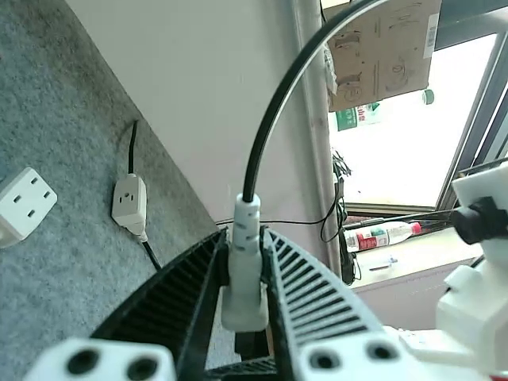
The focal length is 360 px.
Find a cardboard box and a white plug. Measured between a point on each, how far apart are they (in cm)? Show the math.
Cardboard box: at (382, 51), depth ≈ 53.6 cm
White plug: at (129, 194), depth ≈ 35.5 cm
Offset in the image plane ≈ 37.8 cm
Depth offset = 53.6 - 35.5 = 18.1 cm
Total distance = sqrt(offset in the image plane^2 + depth offset^2) = sqrt(37.8^2 + 18.1^2) = 41.9 cm
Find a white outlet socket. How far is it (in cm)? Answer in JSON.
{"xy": [27, 198], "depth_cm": 21.6}
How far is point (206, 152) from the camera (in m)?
0.590
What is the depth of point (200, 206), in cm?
67.0
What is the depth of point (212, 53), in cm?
46.7
